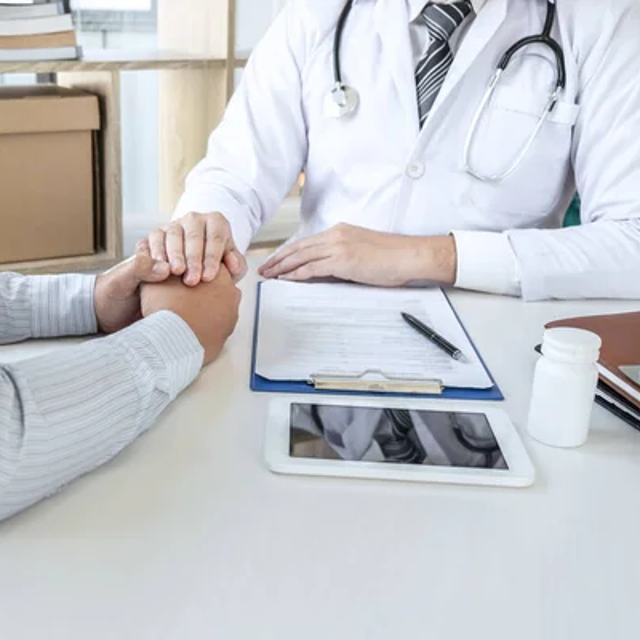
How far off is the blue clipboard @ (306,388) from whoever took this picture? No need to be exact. ~1.2 metres
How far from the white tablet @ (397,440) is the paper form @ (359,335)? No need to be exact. ~0.2 metres
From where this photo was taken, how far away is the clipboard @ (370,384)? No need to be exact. ~1.2 metres
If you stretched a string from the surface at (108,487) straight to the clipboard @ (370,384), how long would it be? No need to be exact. ~0.3 metres
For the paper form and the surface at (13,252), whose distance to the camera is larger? the surface at (13,252)
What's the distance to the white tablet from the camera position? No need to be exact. ~1.1 metres
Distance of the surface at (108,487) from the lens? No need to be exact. ~1.0 metres
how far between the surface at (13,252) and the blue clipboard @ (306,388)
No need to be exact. ~1.1 metres
